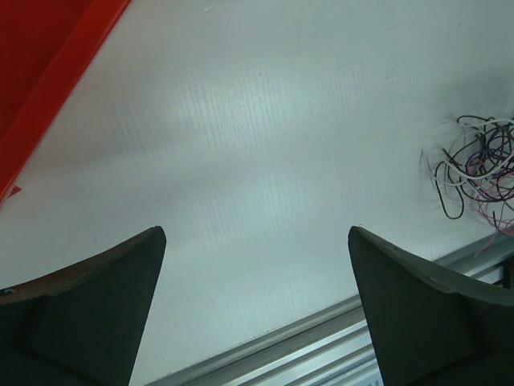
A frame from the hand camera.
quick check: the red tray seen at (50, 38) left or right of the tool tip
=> left
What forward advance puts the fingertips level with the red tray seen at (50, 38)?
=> 128 millimetres
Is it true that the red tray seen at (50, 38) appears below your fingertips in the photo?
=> no
